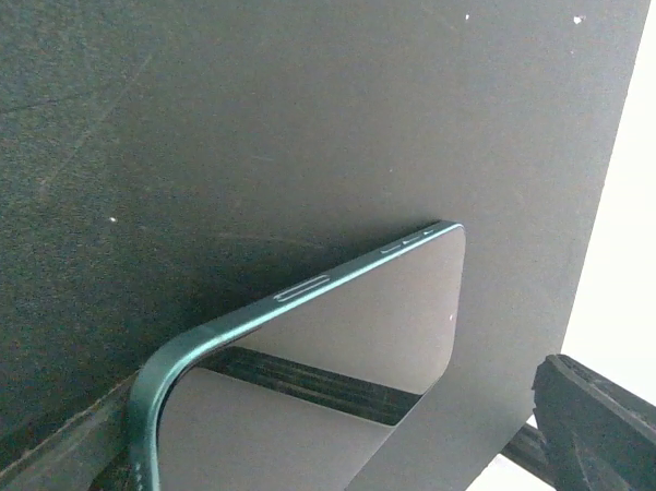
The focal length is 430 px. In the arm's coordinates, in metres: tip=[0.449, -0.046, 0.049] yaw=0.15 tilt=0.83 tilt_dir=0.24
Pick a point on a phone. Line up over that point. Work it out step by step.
Phone: at (361, 332)
Spot straight below the gripper: (294, 340)
Error right in the image ≈ 0.032 m
Error up in the image ≈ -0.017 m
Image right, in the arm's axes = (cos(yaw), sin(yaw)) = (cos(0.15), sin(0.15)) = (0.989, 0.149)
Image up, in the arm's axes = (-sin(yaw), cos(yaw)) = (-0.149, 0.989)
Move = error right × image right + error up × image up = 0.032 × (0.989, 0.149) + (-0.017) × (-0.149, 0.989) = (0.034, -0.012) m
Goal = tip + move = (0.449, -0.046) + (0.034, -0.012) = (0.483, -0.058) m
Length of the move = √(0.034² + (-0.012)²) = 0.036 m
Lined up before moving (within 0.02 m)? 0.036 ≥ 0.02, so no
